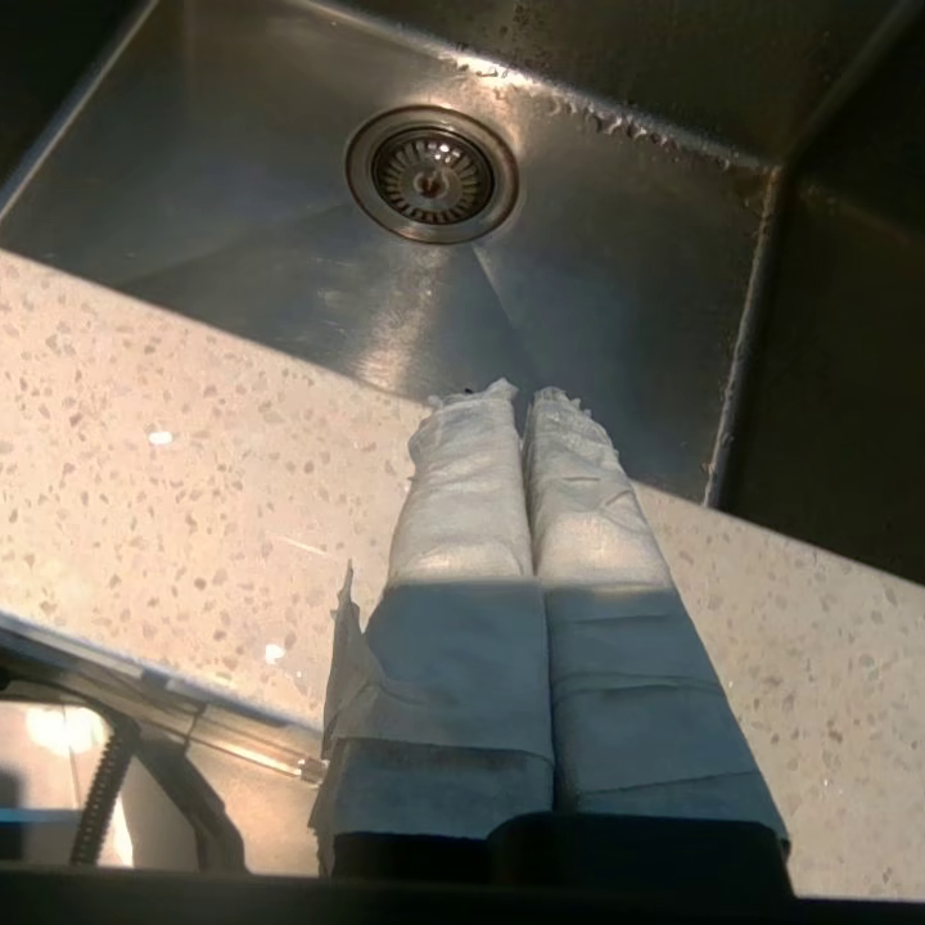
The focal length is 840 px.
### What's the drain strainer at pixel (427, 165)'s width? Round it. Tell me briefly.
Probably around 11 cm.

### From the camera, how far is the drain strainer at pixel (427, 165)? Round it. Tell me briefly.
The drain strainer at pixel (427, 165) sits about 58 cm away.

